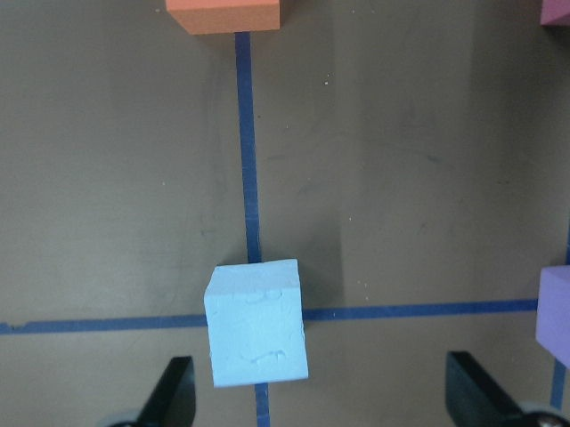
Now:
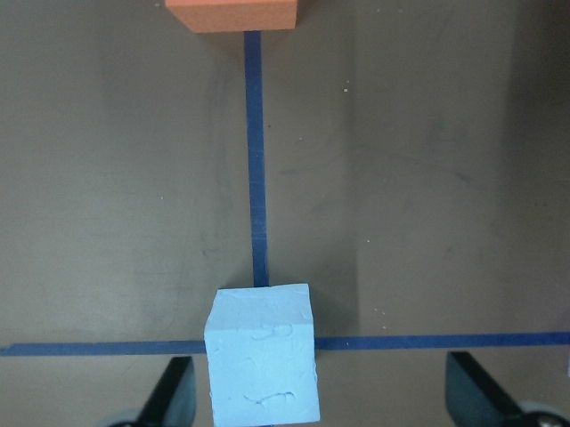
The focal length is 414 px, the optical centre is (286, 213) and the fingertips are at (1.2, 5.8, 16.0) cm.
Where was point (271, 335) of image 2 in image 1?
[263, 299]
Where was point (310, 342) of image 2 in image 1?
[298, 304]
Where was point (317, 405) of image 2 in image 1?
[305, 362]
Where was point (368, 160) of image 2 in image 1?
[348, 146]
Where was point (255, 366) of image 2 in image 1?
[249, 327]
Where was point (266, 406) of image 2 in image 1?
[260, 364]
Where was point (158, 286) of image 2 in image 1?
[161, 265]
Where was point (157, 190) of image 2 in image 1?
[159, 177]
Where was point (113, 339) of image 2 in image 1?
[120, 315]
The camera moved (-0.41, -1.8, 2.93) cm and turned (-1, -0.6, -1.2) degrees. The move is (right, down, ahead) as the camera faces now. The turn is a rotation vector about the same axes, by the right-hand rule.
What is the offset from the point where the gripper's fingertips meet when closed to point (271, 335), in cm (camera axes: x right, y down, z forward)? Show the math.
In image 1: (263, 299)
Lens distortion: small
Without the rotation = (263, 299) rotated by (1, 0.6, 1.2) degrees = (266, 291)
Parallax in y = 291 - 335 = -44 px
Pixels from centre = 291 - 213 = 78 px
Depth = (focal length × move down - pixels from centre × move ahead) / parallax = (414 × (-1.8) - 78 × 2.93) / (-44) = (-745.2 - 228.54) / (-44) = -973.74 / (-44) = 22.1 cm
Right of the camera = (x - centre x) × depth / focal length = (271 - 286) × 22.1 / 414 = -0.8 cm
Down from the camera = (y - centre y) × depth / focal length = (335 - 213) × 22.1 / 414 = 6.5 cm
From the fingertips = (right, down, depth) - fingertips = (-0.8, 6.5, 22.1) - (1.2, 5.8, 16.0) = (-2.0, 0.7, 6.1) cm
Between the fingers? no
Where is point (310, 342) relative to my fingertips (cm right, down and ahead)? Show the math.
In image 1: (298, 304)
Lens distortion: small
Without the rotation = (298, 304) rotated by (1, 0.6, 1.2) degrees = (300, 297)
Parallax in y = 297 - 342 = -45 px
Pixels from centre = 297 - 213 = 84 px
Depth = (focal length × move down - pixels from centre × move ahead) / parallax = (414 × (-1.8) - 84 × 2.93) / (-45) = (-745.2 - 246.12) / (-45) = -991.32 / (-45) = 22.0 cm
Right of the camera = (x - centre x) × depth / focal length = (310 - 286) × 22.0 / 414 = 1.3 cm
Down from the camera = (y - centre y) × depth / focal length = (342 - 213) × 22.0 / 414 = 6.9 cm
From the fingertips = (right, down, depth) - fingertips = (1.3, 6.9, 22.0) - (1.2, 5.8, 16.0) = (0.1, 1.1, 6.0) cm
Between the fingers? no
